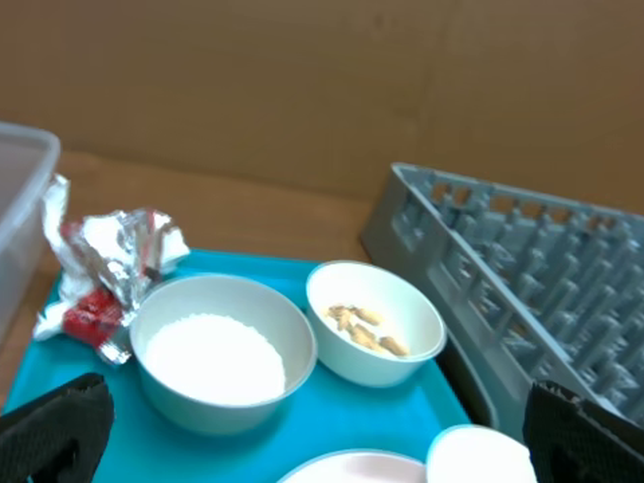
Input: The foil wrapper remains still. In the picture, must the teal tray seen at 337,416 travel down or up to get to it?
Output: Up
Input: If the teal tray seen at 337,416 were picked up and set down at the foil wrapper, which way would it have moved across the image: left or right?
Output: Left
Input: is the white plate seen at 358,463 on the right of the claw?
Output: Yes
